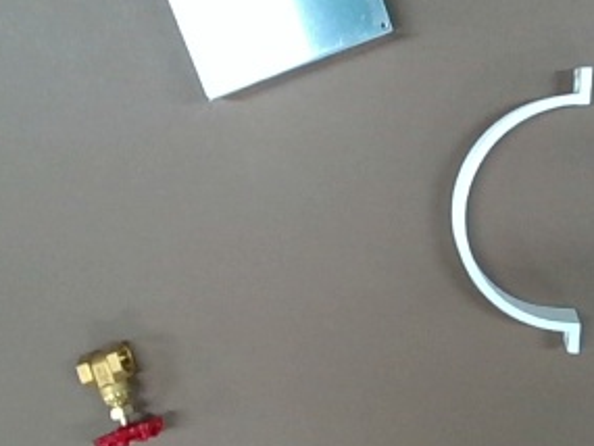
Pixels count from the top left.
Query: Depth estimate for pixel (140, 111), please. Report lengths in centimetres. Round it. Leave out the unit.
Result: 59
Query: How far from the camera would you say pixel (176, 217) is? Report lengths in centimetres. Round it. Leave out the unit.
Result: 60
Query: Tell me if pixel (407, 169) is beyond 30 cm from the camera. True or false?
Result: true
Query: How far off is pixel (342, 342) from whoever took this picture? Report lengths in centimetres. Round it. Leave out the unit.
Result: 60
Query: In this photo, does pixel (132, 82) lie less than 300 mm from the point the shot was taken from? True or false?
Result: false
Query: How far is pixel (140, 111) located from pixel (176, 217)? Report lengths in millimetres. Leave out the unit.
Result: 80
